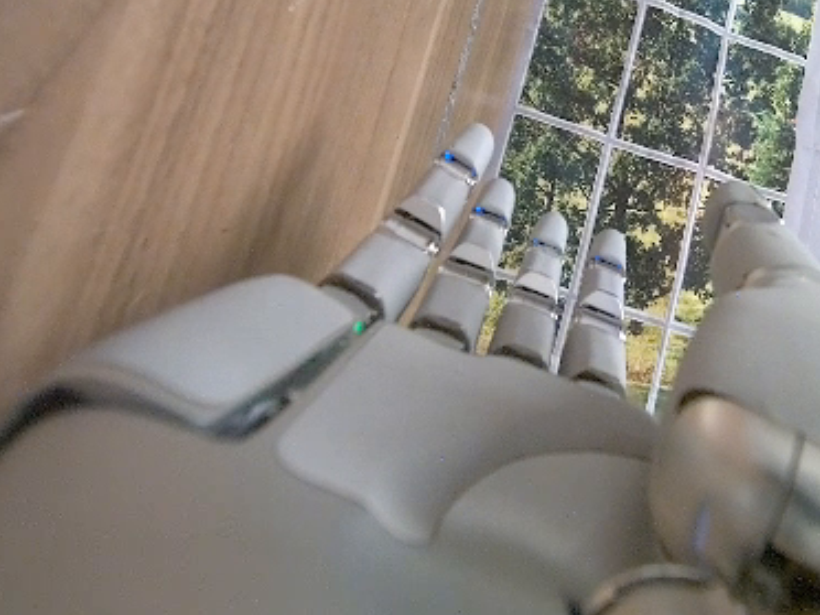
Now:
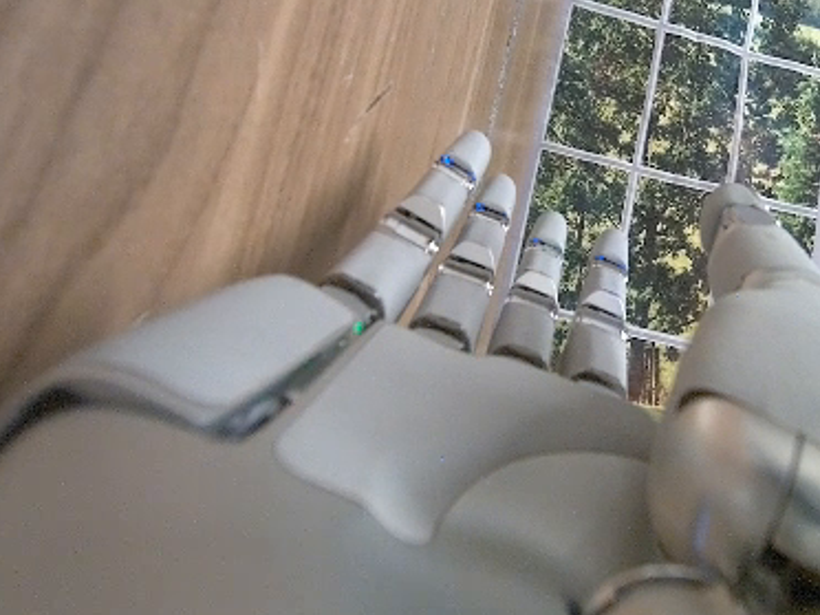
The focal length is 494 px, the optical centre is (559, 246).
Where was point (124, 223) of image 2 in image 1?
out of view
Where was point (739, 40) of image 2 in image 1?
[720, 20]
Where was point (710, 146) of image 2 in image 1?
[686, 123]
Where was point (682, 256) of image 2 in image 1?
[651, 231]
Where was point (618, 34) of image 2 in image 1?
[599, 2]
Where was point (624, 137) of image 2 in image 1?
[600, 108]
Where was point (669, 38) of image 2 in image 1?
[651, 11]
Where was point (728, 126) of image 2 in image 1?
[704, 104]
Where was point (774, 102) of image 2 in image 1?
[752, 84]
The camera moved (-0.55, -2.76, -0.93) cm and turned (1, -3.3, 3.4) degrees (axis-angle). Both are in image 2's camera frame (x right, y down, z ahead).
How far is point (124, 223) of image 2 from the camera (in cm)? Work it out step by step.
In image 1: out of view, so can't triangulate
Depth ≈ 9.4 cm
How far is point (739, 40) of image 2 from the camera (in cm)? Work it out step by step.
In image 1: (720, 20)
Lens distortion: small, but non-square pixels can throw off triangulation
Depth ≈ 71.1 cm
